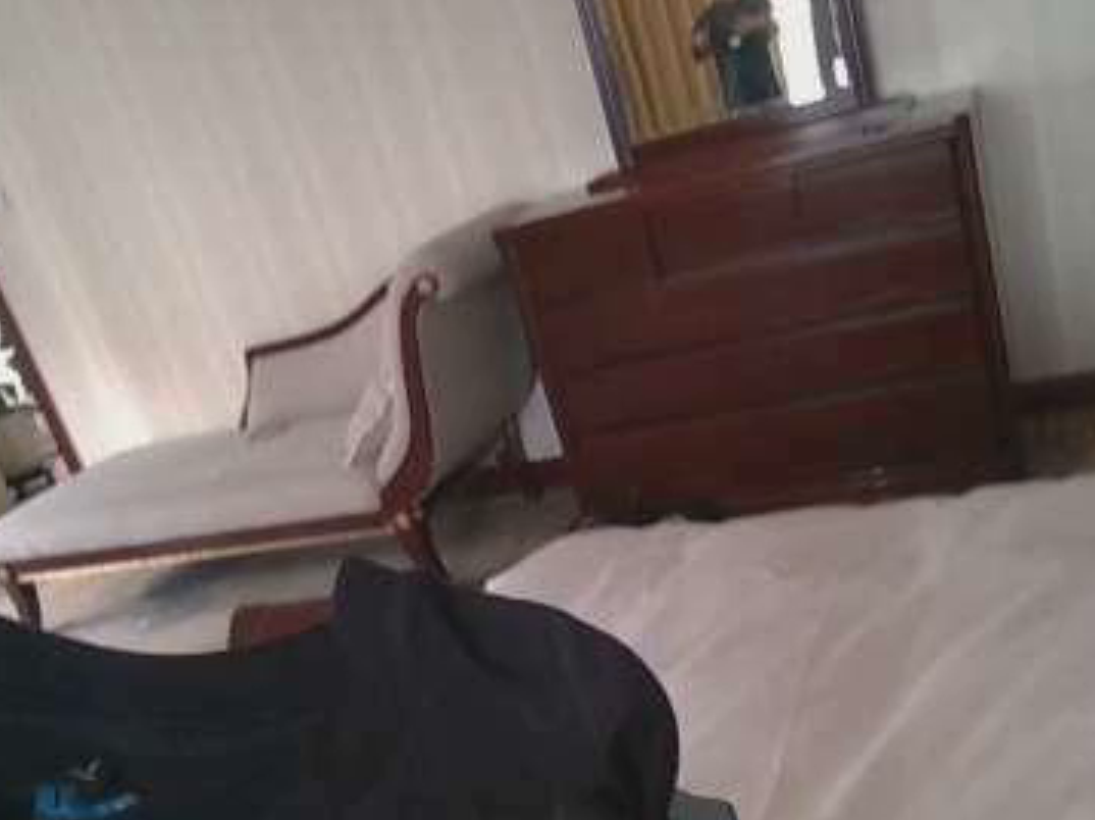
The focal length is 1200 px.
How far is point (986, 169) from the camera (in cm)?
299.1
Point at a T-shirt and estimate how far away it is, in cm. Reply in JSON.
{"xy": [747, 68], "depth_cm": 304.6}
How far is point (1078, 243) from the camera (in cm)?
300.5
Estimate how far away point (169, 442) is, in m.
4.062
